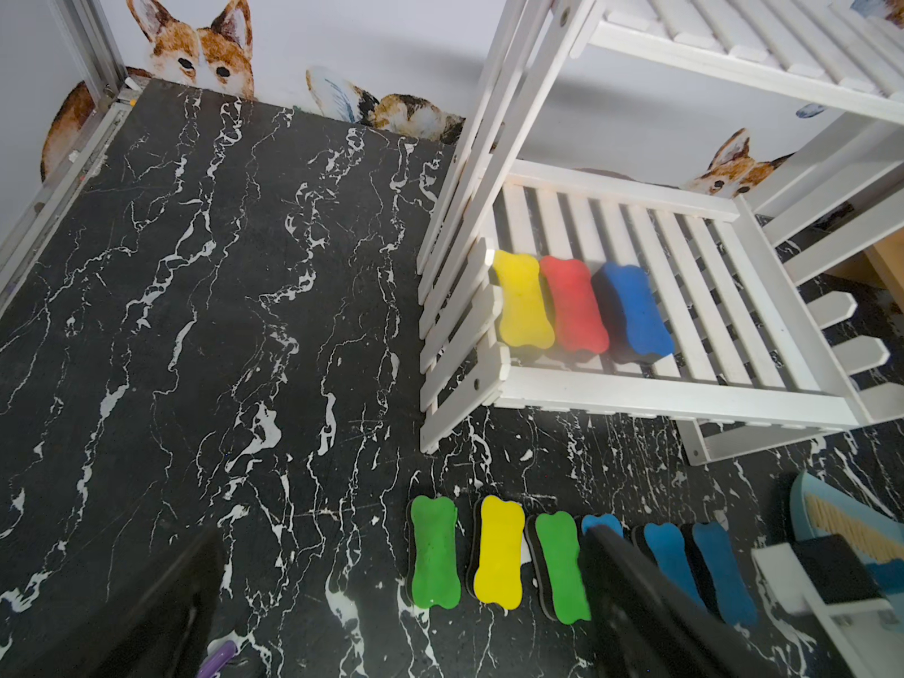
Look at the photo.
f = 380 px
### Tell me which way, left or right, the TCP should go for the red foam-topped eraser at (579, 326).
Right.

### Could you tell me how far to the left or right the yellow eraser at (523, 323) is from the fingers? Roughly is fine.
Right by 3 inches.

### Robot, how far forward along the gripper's axis is the red foam-topped eraser at (579, 326) from your fingertips? Roughly is fine.
Approx. 6 inches.

### Project the fingertip-to-yellow eraser at (523, 323) vector onto the approach axis: how long is it? Roughly is fine.
Approx. 6 inches.

